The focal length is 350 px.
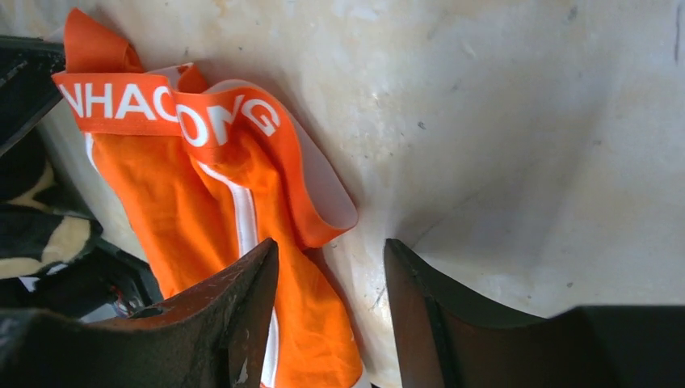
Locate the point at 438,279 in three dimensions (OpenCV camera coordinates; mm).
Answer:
(26, 23, 97)

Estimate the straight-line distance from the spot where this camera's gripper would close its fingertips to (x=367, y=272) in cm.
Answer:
3.0

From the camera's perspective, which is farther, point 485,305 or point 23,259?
point 23,259

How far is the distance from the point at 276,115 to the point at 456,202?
78 mm

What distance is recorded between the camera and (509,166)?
0.364 ft

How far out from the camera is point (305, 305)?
6.67 inches

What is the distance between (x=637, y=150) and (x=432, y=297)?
2.63 inches

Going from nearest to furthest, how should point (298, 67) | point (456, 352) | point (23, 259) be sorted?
point (456, 352)
point (298, 67)
point (23, 259)

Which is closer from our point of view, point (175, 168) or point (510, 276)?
point (510, 276)

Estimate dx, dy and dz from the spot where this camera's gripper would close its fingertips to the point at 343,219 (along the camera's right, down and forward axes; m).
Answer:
(0.004, -0.011, 0.001)

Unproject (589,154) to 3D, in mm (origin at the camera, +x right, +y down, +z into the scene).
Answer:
(69, -12, 97)

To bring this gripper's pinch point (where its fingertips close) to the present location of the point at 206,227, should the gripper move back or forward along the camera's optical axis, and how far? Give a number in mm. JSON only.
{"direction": "forward", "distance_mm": 25}

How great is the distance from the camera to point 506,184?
0.114 metres

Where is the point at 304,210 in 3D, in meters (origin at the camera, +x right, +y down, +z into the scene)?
(-0.016, 0.006, 0.150)

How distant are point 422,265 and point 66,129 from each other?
0.370 m

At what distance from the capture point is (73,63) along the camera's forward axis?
0.193 metres

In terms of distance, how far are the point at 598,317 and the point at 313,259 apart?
162 millimetres

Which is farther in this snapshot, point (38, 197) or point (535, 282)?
point (38, 197)

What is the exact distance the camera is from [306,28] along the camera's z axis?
0.133 m

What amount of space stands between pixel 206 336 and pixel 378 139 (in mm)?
93

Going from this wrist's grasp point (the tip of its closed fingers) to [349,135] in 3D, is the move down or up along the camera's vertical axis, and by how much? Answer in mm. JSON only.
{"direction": "up", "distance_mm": 45}

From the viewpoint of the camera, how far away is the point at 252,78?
160mm

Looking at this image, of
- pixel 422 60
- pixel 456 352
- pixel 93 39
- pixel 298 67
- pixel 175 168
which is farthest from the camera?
pixel 93 39

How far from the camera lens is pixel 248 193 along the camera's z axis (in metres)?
0.160

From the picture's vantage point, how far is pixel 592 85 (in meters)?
0.090

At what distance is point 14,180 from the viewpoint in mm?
345

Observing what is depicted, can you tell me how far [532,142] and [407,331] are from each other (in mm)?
68
